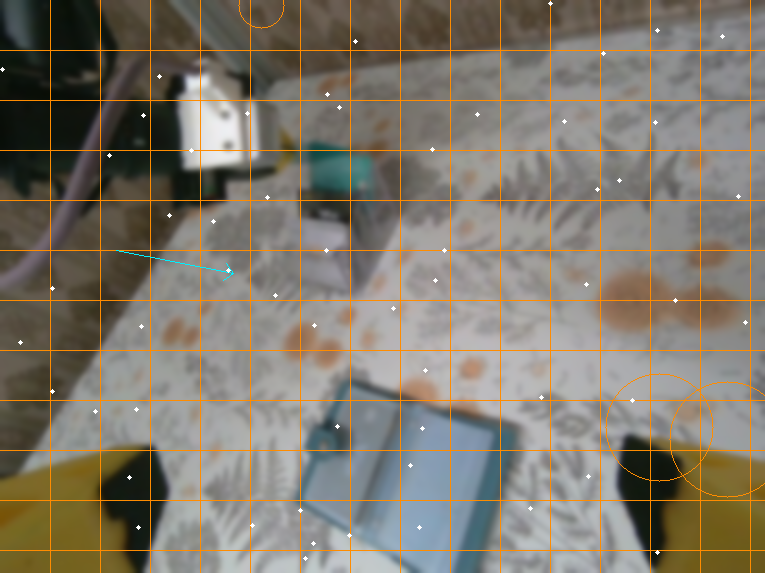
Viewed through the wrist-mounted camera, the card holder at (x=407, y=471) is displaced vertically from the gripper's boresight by 0.185 m down.
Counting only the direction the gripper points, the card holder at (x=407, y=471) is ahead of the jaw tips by 0.172 m.
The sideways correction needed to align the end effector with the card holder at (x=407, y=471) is 0.015 m to the right.
